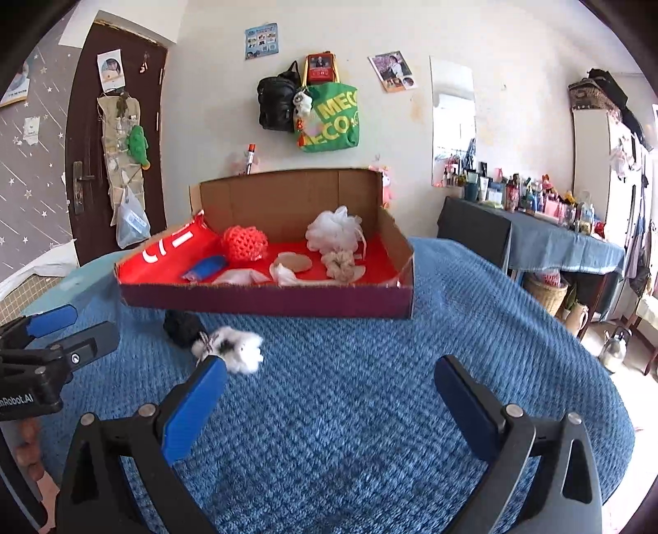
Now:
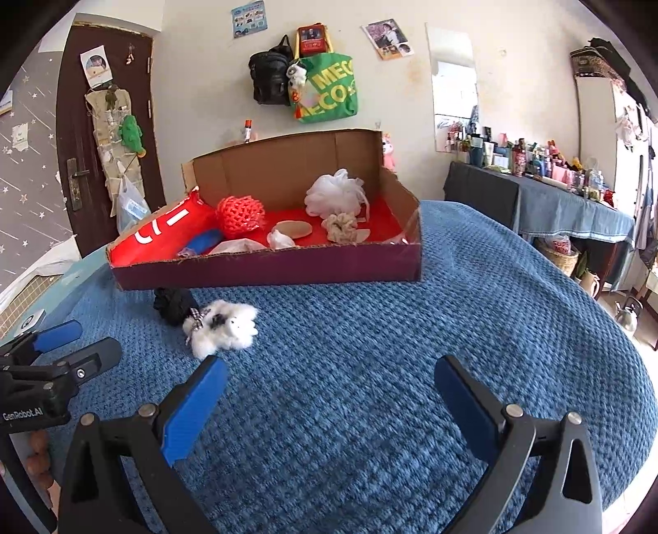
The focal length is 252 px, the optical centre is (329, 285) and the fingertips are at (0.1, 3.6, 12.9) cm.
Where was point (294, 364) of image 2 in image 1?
[296, 389]
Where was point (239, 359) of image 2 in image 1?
[247, 382]
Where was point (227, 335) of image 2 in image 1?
[236, 360]
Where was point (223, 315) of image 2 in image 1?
[231, 341]
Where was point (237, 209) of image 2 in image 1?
[243, 239]
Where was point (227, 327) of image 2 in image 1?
[236, 353]
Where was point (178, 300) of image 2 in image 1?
[188, 324]
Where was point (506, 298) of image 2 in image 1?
[488, 336]
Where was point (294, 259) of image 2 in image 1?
[297, 294]
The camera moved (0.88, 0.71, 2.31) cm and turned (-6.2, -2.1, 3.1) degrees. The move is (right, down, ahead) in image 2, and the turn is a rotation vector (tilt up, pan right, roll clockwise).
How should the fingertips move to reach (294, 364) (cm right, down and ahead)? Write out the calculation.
Match in image 1: (296, 389)
Lens distortion: small
Corrected for the turn = (296, 389) rotated by (6.2, 2.1, -3.1) degrees = (311, 359)
Shift in x = 311 − 294 = 17 px
Pixels from centre = 311 − 329 = -18 px
Depth = (focal length × move right − pixels from centre × move ahead) / shift = (252 × 0.88 − (-18) × 2.31) / 17 = (221.76 − (-41.58)) / 17 = 263.34 / 17 = 15.5 cm
Right of the camera ≈ -2.3 cm
Down from the camera ≈ 5.1 cm
From the fingertips = (right, down, depth) − fingertips = (-2.3, 5.1, 15.5) − (0.1, 3.6, 12.9) = (-2.4, 1.5, 2.6) cm
Would closing now pinch that exact spot? no
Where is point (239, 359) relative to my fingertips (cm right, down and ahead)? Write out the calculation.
Match in image 1: (247, 382)
Lens distortion: small
Corrected for the turn = (247, 382) rotated by (6.2, 2.1, -3.1) degrees = (264, 355)
Shift in x = 264 − 239 = 25 px
Pixels from centre = 264 − 329 = -65 px
Depth = (focal length × move right − pixels from centre × move ahead) / shift = (252 × 0.88 − (-65) × 2.31) / 25 = (221.76 − (-150.15)) / 25 = 371.91 / 25 = 14.9 cm
Right of the camera ≈ -5.7 cm
Down from the camera ≈ 4.7 cm
From the fingertips = (right, down, depth) − fingertips = (-5.7, 4.7, 14.9) − (0.1, 3.6, 12.9) = (-5.8, 1.1, 2.0) cm
Would closing now pinch that exact spot? no
